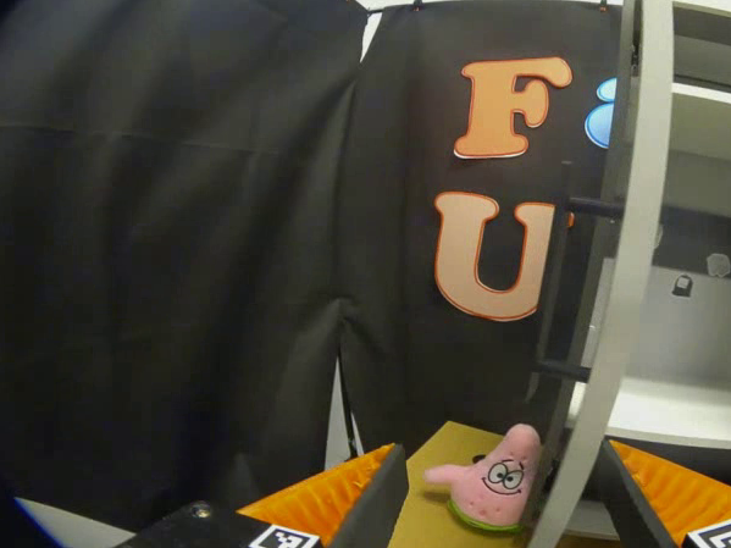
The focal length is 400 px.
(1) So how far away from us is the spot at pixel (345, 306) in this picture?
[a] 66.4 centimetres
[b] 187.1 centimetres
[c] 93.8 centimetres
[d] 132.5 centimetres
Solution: c
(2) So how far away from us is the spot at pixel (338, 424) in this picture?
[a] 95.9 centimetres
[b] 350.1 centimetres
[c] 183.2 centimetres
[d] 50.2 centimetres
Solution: a
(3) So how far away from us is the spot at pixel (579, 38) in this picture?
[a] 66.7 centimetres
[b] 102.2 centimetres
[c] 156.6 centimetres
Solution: a
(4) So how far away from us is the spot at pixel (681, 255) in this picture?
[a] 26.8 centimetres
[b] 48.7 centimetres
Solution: b
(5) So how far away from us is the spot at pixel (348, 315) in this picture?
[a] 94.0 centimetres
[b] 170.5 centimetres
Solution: a
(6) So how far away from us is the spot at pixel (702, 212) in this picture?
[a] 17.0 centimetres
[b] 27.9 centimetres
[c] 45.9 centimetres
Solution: c
